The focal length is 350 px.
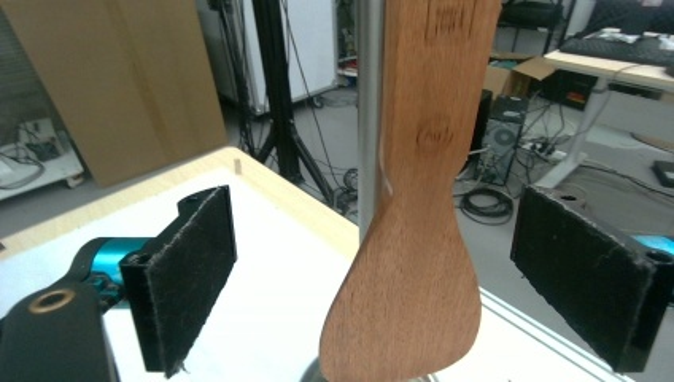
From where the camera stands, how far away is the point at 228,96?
2260 millimetres

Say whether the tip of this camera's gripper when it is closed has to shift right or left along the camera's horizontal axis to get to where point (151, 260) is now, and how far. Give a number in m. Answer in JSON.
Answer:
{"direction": "left", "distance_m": 0.043}

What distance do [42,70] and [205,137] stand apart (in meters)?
0.769

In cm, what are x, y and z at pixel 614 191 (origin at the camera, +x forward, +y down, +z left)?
(157.3, 0.6, -127.4)

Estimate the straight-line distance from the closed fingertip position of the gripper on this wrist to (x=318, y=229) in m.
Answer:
0.428

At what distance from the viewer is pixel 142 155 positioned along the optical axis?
1849mm

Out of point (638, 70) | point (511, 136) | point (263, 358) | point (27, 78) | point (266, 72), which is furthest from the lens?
point (27, 78)

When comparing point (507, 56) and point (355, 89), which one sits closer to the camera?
point (507, 56)

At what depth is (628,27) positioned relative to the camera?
4.253 feet

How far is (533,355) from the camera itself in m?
0.362

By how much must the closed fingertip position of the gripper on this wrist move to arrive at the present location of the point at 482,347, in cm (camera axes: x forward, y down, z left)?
(25.8, 16.3, -14.8)

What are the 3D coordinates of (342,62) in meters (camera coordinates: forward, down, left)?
(2.788, -1.029, -0.047)

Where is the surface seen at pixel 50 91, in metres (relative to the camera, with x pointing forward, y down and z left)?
(1.507, -0.434, 1.260)

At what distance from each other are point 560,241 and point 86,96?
6.500 ft

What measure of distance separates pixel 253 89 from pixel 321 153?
544mm

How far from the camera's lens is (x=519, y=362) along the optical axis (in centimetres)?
35.5

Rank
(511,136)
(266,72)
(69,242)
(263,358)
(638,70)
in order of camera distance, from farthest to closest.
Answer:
(511,136)
(266,72)
(638,70)
(69,242)
(263,358)

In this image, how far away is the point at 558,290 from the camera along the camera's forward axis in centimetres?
8.0

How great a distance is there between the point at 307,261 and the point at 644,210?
5.460ft

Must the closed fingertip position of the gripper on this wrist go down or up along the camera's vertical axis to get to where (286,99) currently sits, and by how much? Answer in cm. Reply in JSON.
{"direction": "up", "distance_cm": 39.1}

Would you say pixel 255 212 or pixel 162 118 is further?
pixel 162 118

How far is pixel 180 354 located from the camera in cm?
7.2

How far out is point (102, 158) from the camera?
175.0 centimetres

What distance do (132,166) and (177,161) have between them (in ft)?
0.743

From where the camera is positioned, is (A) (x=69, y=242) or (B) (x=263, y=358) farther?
(A) (x=69, y=242)

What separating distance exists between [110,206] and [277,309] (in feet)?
1.314

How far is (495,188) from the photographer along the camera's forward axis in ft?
5.310
